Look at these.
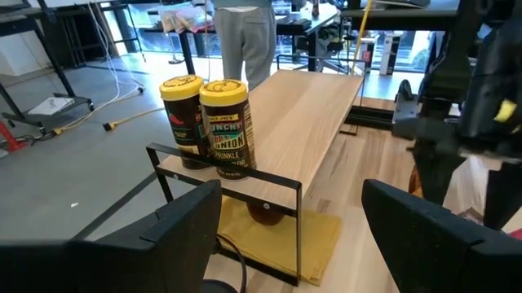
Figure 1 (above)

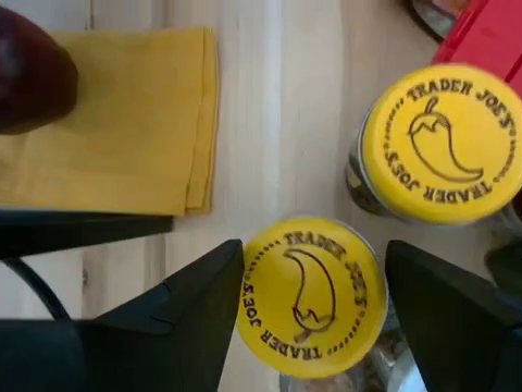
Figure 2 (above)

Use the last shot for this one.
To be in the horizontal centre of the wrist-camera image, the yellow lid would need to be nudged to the left.
